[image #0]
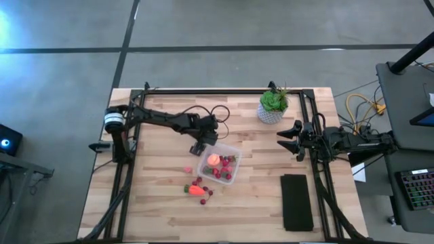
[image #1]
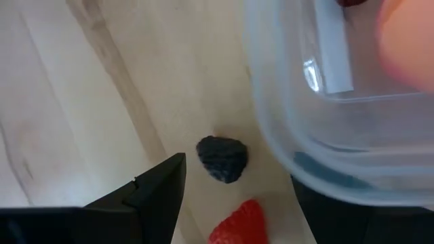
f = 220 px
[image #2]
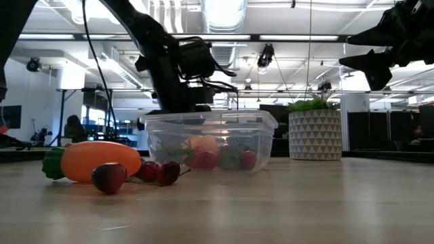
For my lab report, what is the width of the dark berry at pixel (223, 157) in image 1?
29 mm.
